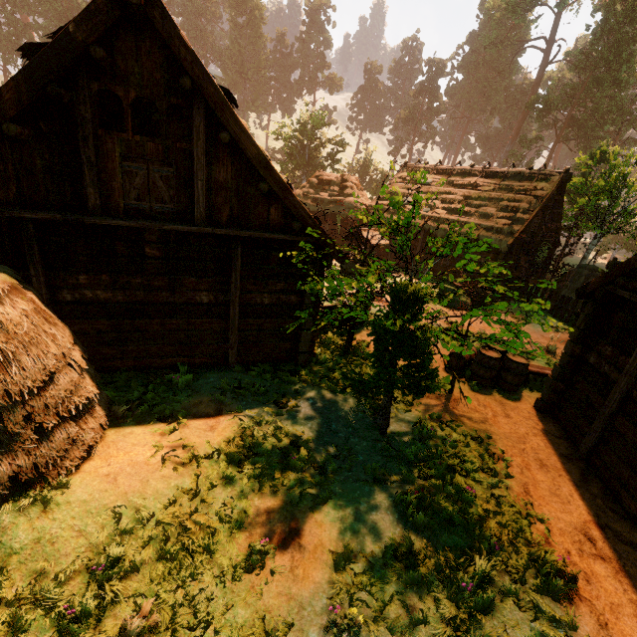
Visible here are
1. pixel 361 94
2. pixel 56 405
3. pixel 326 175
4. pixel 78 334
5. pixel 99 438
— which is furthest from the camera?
pixel 361 94

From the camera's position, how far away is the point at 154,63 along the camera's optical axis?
20.3 ft

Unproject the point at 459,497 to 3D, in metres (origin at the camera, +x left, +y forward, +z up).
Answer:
(-2.56, 5.78, -3.24)

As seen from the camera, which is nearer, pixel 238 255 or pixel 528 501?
pixel 528 501

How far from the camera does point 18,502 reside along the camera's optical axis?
164 inches

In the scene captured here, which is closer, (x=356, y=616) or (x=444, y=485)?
(x=356, y=616)

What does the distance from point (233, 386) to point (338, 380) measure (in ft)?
9.45

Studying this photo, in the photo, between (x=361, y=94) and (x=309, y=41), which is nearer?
(x=309, y=41)

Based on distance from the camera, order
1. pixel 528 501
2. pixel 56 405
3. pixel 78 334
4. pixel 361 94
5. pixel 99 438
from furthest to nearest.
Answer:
pixel 361 94 → pixel 78 334 → pixel 528 501 → pixel 99 438 → pixel 56 405

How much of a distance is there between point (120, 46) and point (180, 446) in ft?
24.7

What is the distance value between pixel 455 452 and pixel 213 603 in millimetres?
5204

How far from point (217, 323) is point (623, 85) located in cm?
5763

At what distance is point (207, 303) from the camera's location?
8023 mm

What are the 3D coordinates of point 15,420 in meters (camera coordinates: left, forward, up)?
(3.91, 4.11, -1.32)

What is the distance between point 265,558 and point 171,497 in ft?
5.70

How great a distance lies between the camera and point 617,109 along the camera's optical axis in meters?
39.6

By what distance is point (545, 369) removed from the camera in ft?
33.4

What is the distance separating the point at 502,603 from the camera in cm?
437

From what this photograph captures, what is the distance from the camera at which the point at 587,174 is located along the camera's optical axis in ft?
94.1

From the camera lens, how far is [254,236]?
298 inches

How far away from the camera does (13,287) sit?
14.8 ft

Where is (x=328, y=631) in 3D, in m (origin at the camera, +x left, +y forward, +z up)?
(-0.13, 3.86, -3.79)

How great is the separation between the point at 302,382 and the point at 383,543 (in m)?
4.36
